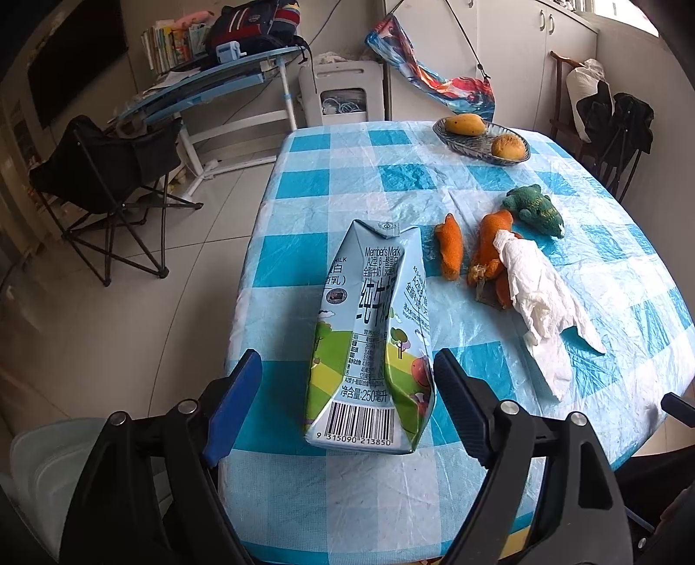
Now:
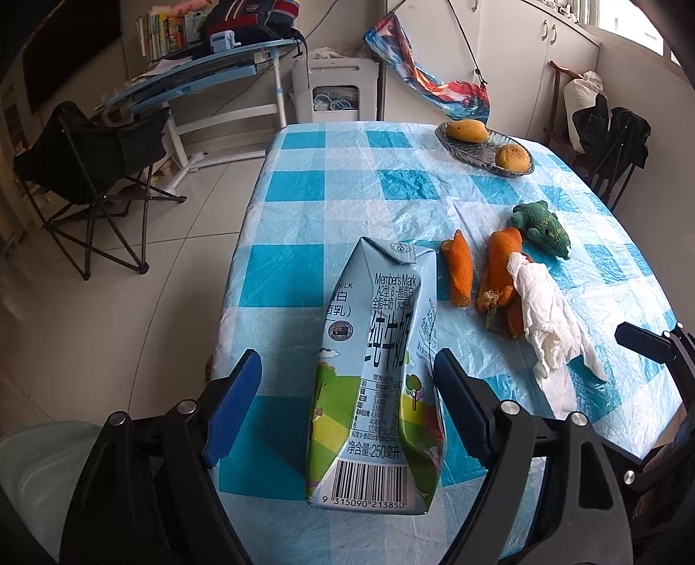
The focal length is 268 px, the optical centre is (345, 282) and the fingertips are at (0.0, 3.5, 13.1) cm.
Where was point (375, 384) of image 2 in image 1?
[365, 337]
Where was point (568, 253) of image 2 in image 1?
[562, 232]
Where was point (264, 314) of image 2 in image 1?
[274, 292]
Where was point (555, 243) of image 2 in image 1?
[547, 222]
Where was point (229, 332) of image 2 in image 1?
[243, 309]
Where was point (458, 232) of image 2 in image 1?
[449, 215]
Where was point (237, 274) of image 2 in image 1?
[251, 260]
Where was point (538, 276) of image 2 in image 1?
[525, 250]
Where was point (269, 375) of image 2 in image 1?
[276, 342]
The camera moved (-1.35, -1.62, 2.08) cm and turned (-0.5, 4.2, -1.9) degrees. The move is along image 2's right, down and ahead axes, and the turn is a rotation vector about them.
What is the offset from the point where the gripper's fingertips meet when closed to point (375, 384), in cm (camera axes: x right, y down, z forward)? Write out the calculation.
In image 1: (365, 337)
Lens distortion: too large to triangulate
Estimated depth ≈ 9.8 cm
Right of the camera ≈ 1.1 cm
Down from the camera ≈ 3.9 cm
Offset = (right, down, depth) - fingertips = (1.1, 3.9, 9.8) - (0.0, 3.5, 13.1) = (1.1, 0.4, -3.3) cm
Between the fingers? maybe
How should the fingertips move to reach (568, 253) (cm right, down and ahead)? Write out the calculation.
In image 1: (562, 232)
Lens distortion: too large to triangulate
Estimated depth ≈ 17.7 cm
Right of the camera ≈ 20.0 cm
Down from the camera ≈ -2.6 cm
Offset = (right, down, depth) - fingertips = (20.0, -2.6, 17.7) - (0.0, 3.5, 13.1) = (20.0, -6.1, 4.6) cm
Between the fingers? no
